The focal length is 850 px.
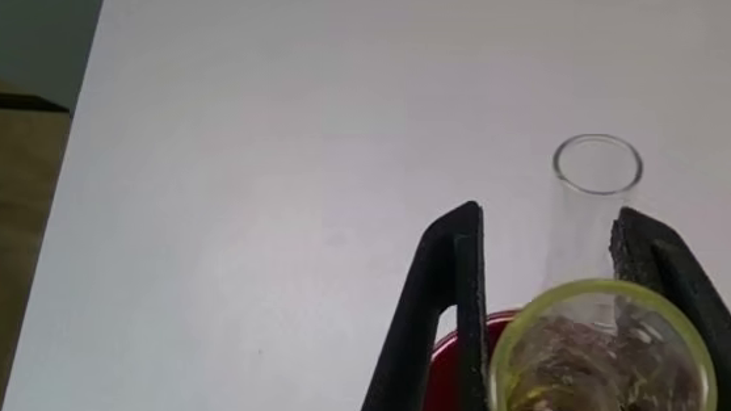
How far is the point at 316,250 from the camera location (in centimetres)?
36.8

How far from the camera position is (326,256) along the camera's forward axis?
36.6 cm

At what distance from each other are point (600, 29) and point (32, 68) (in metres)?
0.666

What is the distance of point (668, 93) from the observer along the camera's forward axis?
32.4 centimetres

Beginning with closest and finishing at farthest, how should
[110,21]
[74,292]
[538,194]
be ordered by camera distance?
[538,194] → [74,292] → [110,21]

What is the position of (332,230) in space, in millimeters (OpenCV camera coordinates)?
(-13, 11, 368)

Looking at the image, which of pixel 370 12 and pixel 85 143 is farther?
pixel 85 143

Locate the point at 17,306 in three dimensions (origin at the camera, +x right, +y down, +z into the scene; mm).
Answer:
(-551, 166, 1436)

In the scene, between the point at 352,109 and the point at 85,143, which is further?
the point at 85,143

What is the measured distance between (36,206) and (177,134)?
1153 millimetres

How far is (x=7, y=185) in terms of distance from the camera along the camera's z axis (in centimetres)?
151.0

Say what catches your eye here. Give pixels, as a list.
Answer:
- slender clear glass test tube (599, 394)

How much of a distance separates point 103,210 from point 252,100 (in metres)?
0.089

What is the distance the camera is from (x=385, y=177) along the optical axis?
0.364m

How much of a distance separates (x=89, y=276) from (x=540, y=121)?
0.219 m

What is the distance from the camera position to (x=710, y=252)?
30.3cm

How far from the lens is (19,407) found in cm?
40.8

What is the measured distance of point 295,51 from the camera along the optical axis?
1.302 feet
